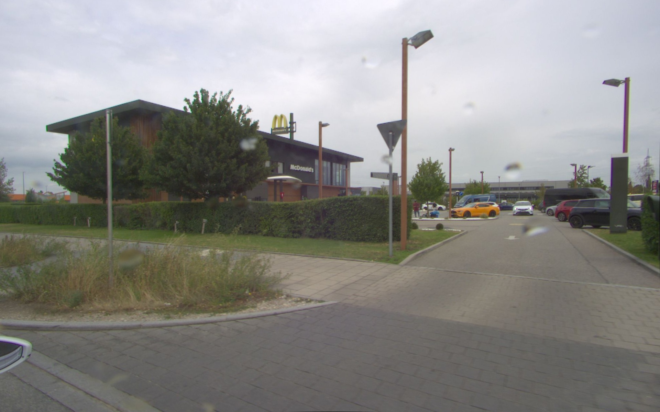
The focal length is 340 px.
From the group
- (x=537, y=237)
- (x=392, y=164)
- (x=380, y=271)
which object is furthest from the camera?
(x=537, y=237)

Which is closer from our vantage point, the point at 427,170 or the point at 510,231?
the point at 510,231

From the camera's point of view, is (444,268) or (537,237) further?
(537,237)

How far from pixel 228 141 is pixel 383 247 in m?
8.92

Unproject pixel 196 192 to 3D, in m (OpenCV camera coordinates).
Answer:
(-5.92, -0.83, 14.92)

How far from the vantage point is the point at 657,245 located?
26.4ft

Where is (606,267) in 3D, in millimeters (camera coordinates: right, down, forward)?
(5747, 1114, 7028)

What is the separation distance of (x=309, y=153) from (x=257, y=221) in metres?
36.4

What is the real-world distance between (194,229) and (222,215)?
200 cm

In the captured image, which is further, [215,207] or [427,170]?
[427,170]

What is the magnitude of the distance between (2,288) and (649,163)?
92.0m

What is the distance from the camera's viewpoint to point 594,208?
1622 centimetres

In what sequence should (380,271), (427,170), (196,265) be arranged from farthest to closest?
(427,170)
(380,271)
(196,265)

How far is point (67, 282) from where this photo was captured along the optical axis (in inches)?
225

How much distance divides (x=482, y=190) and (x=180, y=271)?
5408cm

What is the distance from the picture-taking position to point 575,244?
10839 millimetres

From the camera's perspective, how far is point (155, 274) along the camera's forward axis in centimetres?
567

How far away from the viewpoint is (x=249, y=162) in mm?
16438

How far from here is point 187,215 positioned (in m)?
16.1

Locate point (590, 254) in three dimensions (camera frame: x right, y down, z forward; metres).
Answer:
(6.73, 1.05, 8.72)

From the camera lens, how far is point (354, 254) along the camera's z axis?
8896 mm

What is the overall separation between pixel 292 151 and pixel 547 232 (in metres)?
35.5

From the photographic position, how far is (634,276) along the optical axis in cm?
616
